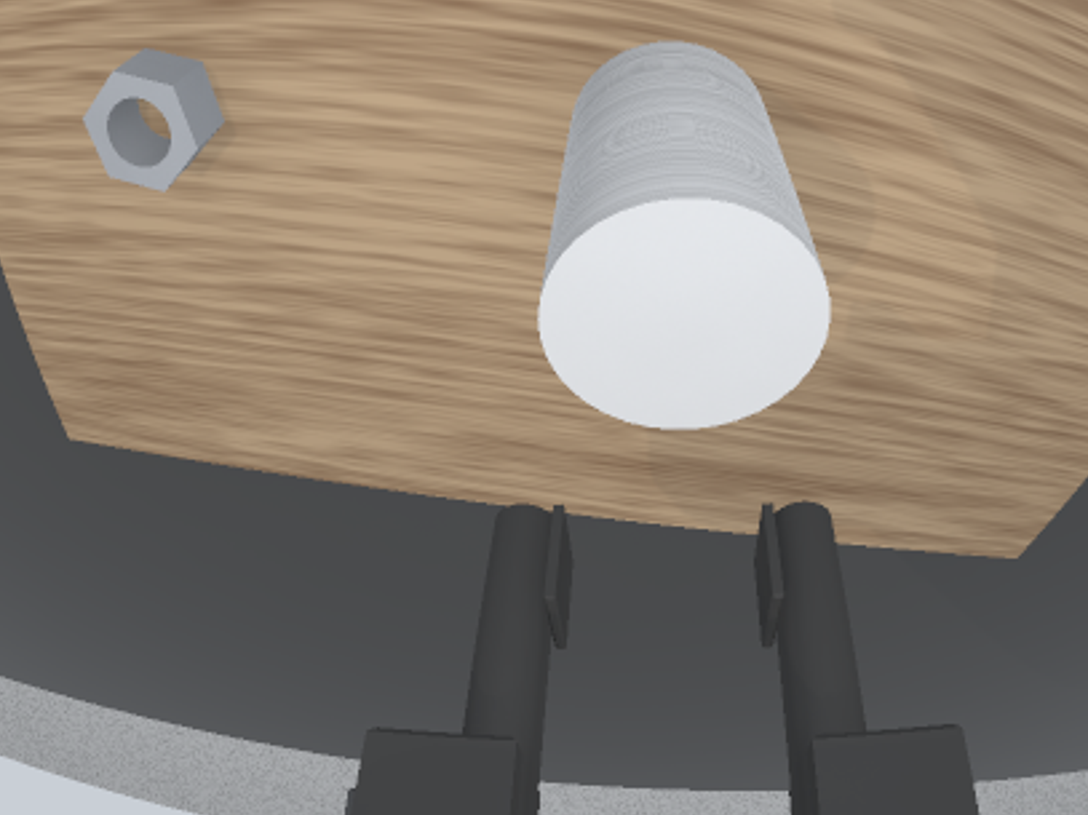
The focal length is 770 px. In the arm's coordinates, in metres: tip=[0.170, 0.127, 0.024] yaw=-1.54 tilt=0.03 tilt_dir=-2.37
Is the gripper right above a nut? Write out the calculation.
Nut: pixel (134, 134)
Spot straight below the gripper: (659, 415)
Gap right in the image ~ -0.141 m
Gap up in the image ~ 0.040 m
Image right, in the arm's axes = (cos(yaw), sin(yaw)) = (cos(-1.54), sin(-1.54)) = (0.031, -1.000)
Image up, in the arm's axes = (-sin(yaw), cos(yaw)) = (1.000, 0.031)
Move = gap right * image right + gap up * image up = -0.141 * (0.031, -1.000) + 0.040 * (1.000, 0.031) = (0.036, 0.142) m
New position = tip + move = (0.170, 0.127) + (0.036, 0.142) = (0.206, 0.269) m
Distance to move = sqrt(0.036**2 + 0.142**2) = 0.146 m
Lined up (within 0.02 m)? 0.146 >= 0.02, so no
